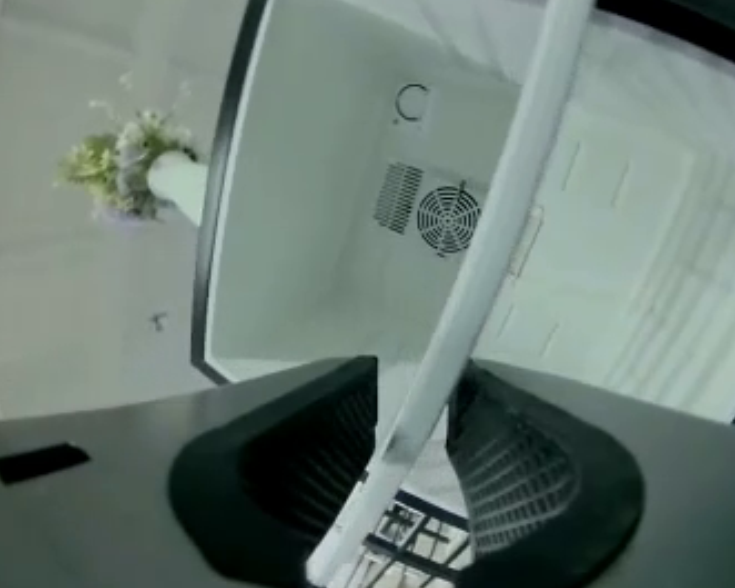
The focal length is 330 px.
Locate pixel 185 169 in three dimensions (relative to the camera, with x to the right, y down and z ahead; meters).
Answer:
(-0.255, -0.156, 0.415)

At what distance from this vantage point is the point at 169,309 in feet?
9.58

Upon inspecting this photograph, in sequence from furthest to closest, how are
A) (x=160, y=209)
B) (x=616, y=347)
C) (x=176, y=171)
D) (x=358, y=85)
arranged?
1. (x=160, y=209)
2. (x=176, y=171)
3. (x=616, y=347)
4. (x=358, y=85)

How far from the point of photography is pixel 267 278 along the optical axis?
13.51 inches

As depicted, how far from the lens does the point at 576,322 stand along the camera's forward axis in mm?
365

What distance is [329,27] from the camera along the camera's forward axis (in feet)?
0.71

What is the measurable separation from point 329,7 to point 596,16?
19.5 cm

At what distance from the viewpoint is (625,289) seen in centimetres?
32.5

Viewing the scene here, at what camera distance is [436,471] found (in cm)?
29.5

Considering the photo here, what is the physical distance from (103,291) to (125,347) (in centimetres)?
64.9

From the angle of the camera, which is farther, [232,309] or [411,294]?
[411,294]

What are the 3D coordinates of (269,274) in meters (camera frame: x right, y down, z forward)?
(-0.099, -0.018, 0.343)

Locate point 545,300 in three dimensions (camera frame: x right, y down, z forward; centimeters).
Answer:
(20.7, 1.6, 37.1)

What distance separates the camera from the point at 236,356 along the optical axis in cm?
35.0

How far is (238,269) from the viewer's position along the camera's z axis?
30.4 centimetres

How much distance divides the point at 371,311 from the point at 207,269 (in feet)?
0.77

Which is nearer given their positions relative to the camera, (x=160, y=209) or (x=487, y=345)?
(x=487, y=345)

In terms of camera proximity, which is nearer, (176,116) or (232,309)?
(232,309)

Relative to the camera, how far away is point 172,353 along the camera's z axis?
10.012 ft

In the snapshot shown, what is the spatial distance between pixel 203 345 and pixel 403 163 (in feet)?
0.98

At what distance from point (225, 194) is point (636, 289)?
16.93 inches

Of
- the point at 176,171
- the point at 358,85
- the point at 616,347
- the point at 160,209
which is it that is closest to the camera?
the point at 358,85

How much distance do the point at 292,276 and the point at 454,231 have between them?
192mm
